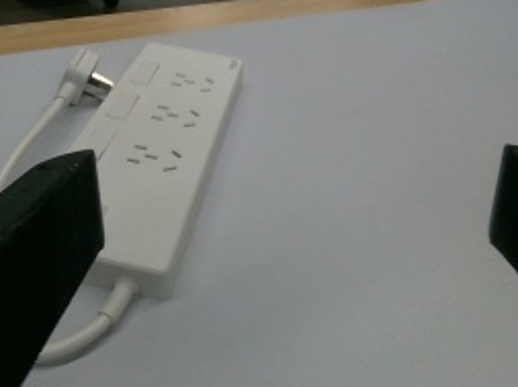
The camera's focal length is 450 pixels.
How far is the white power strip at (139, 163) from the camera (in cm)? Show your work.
Actual size ≈ 8.9 cm
Opposite edges: (74, 142), (206, 186)
Size in the image = sqrt((206 - 74)^2 + (186 - 142)^2) = 139 px
Depth = focal length * actual size / size in the image = 450 * 8.9 / 139 = 28.8 cm
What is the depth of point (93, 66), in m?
0.337
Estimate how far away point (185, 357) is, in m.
0.214
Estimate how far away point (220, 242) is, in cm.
26.7
